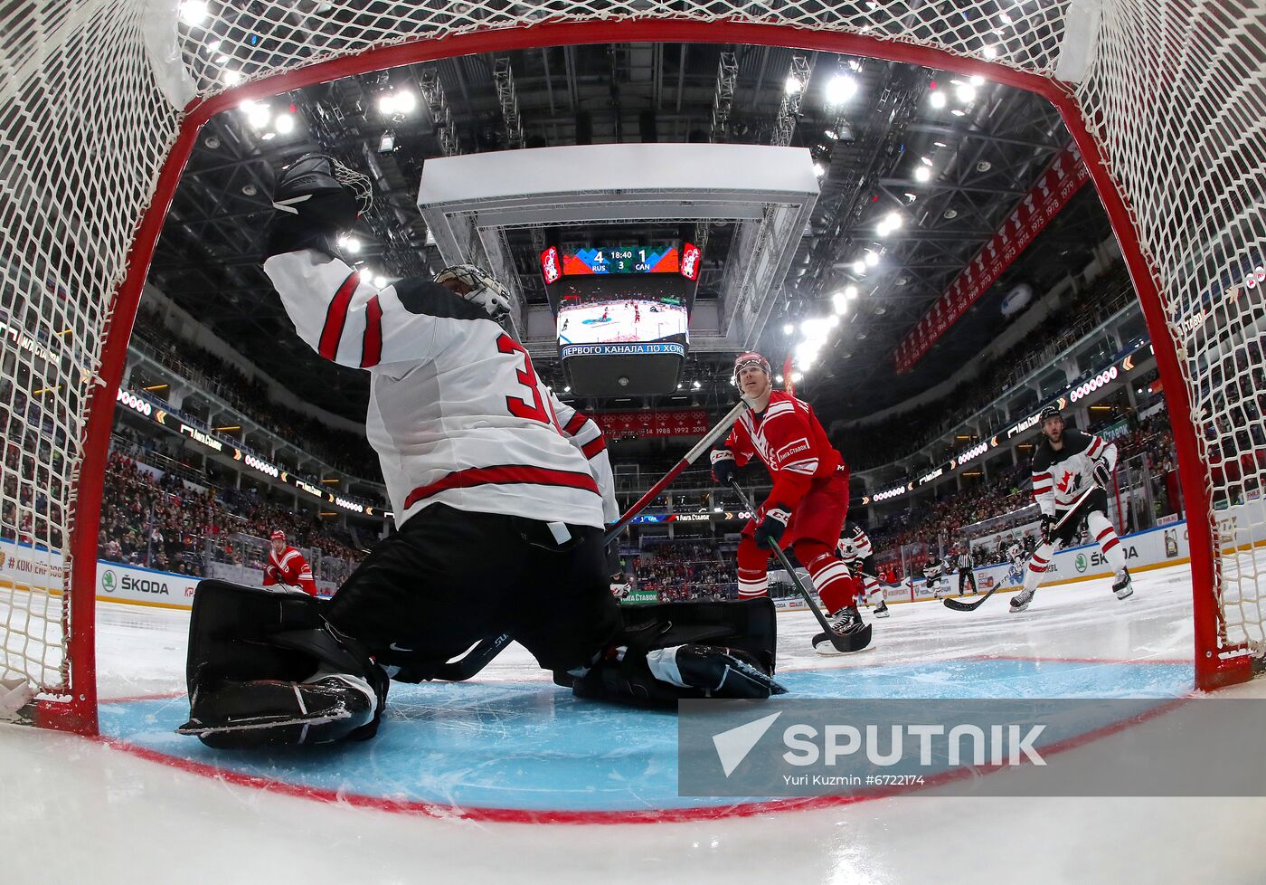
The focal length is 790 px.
[request] What's the distance from my viewpoint to the goalie in white jersey near (x=448, y=504)? Roughly is fine.
[reply] The goalie in white jersey near (x=448, y=504) sits about 155 centimeters away.
[request] Depth estimate for the hockey skate near (x=714, y=671), please. Roughly is fine.
[reply] Looks like 164 centimeters.
[request] How far is the white hockey jersey near (x=448, y=399) from me, looking through this camera? Roughly is fine.
[reply] Looks like 167 centimeters.
[request] Can you tell how far the spot at (x=202, y=69) is from the camera? Roughly is fine.
[reply] Estimated at 178 centimeters.
[request] Please give distance of the white hockey jersey near (x=448, y=399) from the goalie in white jersey near (x=448, y=504). Roughly is fine.
[reply] About 24 centimeters, straight-line.
